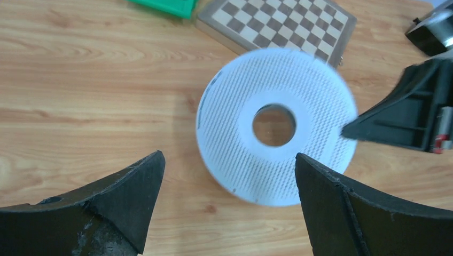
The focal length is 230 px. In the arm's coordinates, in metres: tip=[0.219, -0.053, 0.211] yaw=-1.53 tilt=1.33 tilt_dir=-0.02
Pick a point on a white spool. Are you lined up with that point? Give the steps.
White spool: at (274, 76)
Spot straight below the gripper: (195, 200)
Error right in the picture ≈ 0.077 m
Error up in the picture ≈ 0.138 m
Picture right, in the arm's axes = (cos(yaw), sin(yaw)) = (cos(-1.53), sin(-1.53)) = (0.041, -0.999)
Picture up, in the arm's axes = (-sin(yaw), cos(yaw)) = (0.999, 0.041)
Move = error right × picture right + error up × picture up = 0.077 × (0.041, -0.999) + 0.138 × (0.999, 0.041) = (0.141, -0.071) m
Goal = tip + move = (0.219, -0.053) + (0.141, -0.071) = (0.360, -0.124) m
Distance to move = √(0.141² + (-0.071)²) = 0.158 m
Lined up (within 0.02 m)? 0.158 ≥ 0.02, so no
